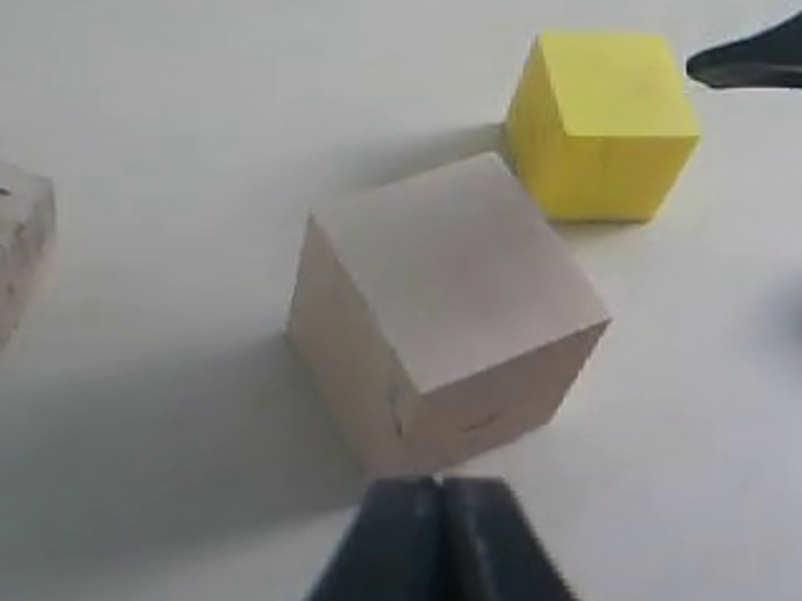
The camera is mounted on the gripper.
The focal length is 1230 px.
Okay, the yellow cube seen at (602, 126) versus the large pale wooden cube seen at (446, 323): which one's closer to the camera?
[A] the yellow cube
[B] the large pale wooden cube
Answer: [B]
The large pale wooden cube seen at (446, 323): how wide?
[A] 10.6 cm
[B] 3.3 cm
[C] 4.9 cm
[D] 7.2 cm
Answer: [A]
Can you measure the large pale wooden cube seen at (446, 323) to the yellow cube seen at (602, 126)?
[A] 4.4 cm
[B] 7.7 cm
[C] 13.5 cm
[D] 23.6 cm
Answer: [C]
